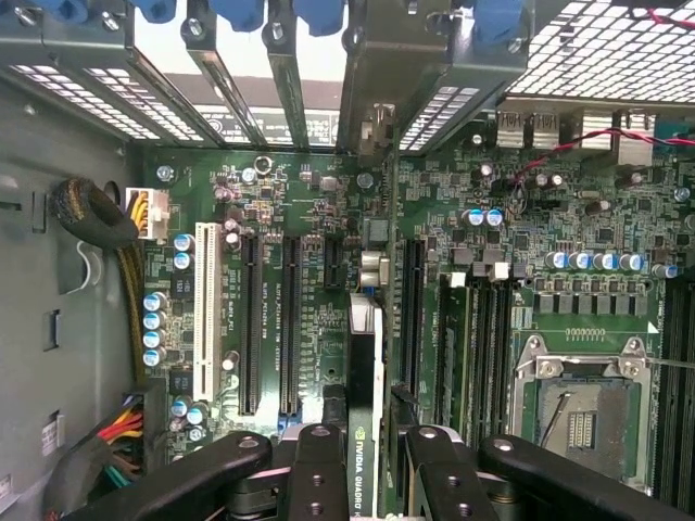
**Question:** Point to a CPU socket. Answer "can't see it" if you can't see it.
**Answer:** (577, 403)

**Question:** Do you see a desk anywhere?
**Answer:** No

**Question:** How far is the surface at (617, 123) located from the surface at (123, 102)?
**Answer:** ~20.7 cm

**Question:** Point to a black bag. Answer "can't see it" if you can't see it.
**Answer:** can't see it

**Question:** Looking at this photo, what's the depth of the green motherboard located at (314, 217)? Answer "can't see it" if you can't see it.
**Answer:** ~21.7 cm

